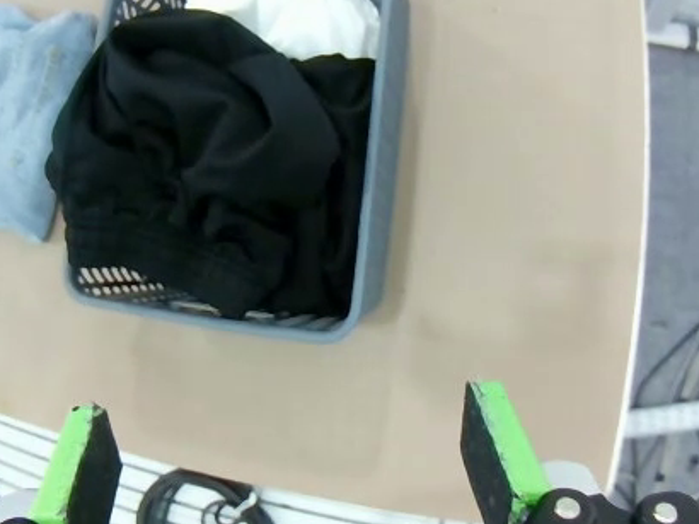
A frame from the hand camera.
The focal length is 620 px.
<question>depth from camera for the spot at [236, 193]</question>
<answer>Depth: 345mm.</answer>
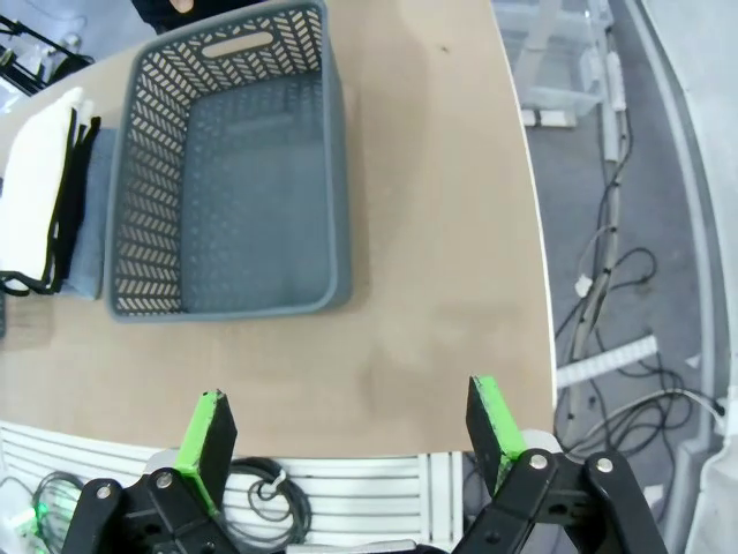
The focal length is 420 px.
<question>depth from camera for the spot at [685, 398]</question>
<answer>Depth: 1152mm.</answer>
